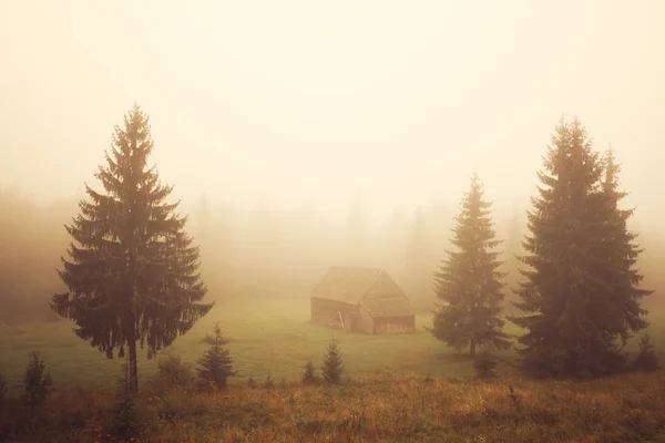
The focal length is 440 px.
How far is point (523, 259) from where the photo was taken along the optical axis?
24109 millimetres

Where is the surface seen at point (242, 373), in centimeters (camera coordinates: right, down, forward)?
(-593, 1000, 2869)

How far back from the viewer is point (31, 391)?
1608 cm

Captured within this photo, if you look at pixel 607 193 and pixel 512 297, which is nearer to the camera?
pixel 607 193

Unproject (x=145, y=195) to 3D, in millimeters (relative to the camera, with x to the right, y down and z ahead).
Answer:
(-8896, -1241, 20828)

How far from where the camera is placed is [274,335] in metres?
47.0

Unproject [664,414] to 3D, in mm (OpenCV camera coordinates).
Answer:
(9252, 5391, 12188)

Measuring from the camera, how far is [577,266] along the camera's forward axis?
71.9 feet

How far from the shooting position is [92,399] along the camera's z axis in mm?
18312

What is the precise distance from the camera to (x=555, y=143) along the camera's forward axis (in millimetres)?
23531

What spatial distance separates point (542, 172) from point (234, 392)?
19.7 metres

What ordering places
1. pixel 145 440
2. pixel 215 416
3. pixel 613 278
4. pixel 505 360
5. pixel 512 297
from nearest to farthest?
1. pixel 145 440
2. pixel 215 416
3. pixel 613 278
4. pixel 505 360
5. pixel 512 297

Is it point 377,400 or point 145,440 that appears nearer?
point 145,440

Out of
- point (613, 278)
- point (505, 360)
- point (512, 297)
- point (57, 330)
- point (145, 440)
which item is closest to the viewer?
point (145, 440)

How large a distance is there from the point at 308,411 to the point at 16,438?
8828 mm

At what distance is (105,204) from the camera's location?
2027 centimetres

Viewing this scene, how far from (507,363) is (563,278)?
11459 mm

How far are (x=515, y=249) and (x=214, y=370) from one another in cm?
6336

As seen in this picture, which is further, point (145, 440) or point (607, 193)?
point (607, 193)

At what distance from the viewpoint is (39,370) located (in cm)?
1703

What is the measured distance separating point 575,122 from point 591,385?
1297cm

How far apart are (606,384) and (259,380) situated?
17963 mm

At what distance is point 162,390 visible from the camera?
64.2 ft
